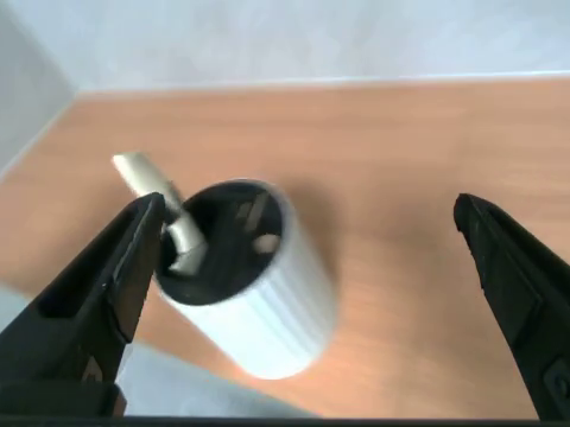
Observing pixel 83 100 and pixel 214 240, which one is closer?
pixel 214 240

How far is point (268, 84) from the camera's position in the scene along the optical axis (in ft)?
2.932

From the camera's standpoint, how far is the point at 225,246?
385 mm

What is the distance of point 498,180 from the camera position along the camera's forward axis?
58.1 cm

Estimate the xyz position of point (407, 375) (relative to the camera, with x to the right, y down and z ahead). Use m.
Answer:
(0.140, 0.186, 0.445)

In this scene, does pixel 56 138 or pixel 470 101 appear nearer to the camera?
pixel 470 101

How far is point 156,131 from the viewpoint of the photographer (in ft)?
3.268

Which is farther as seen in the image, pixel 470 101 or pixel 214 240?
pixel 470 101

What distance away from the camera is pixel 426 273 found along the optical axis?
1.704 feet

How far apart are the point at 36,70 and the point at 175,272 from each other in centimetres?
105.6

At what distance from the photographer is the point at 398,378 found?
44.6cm

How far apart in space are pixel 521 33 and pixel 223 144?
589 millimetres

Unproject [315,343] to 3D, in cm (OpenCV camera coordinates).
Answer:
(3.6, 15.7, 46.9)

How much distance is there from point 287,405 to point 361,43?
627 mm

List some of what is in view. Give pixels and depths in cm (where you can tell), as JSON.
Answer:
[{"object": "utensil handle", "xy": [147, 184]}, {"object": "holder", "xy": [249, 279], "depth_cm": 35.2}]

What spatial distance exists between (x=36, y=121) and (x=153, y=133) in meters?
0.416

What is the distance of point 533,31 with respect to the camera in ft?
2.010

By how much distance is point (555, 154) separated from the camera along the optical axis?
1.898ft
